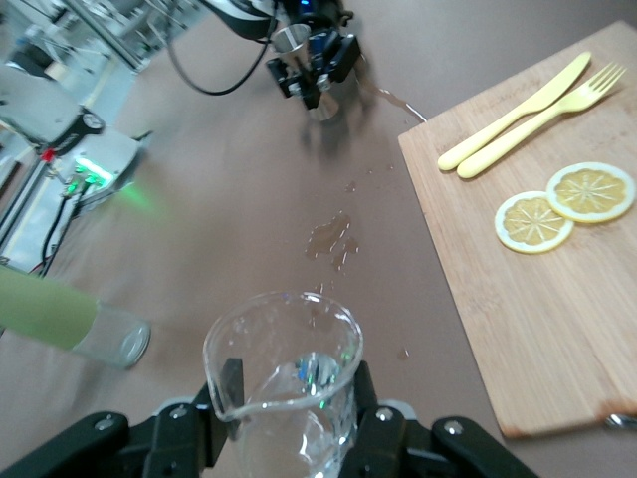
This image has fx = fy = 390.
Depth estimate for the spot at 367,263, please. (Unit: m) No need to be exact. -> 0.40 metres.
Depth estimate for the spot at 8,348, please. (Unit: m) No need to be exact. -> 0.77 metres.
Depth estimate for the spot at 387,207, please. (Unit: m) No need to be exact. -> 0.43 metres.
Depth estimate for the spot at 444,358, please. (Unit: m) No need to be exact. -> 0.31 metres.
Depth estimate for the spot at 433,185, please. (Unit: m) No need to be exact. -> 0.39 metres.
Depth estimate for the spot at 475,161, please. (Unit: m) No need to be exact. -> 0.37 metres.
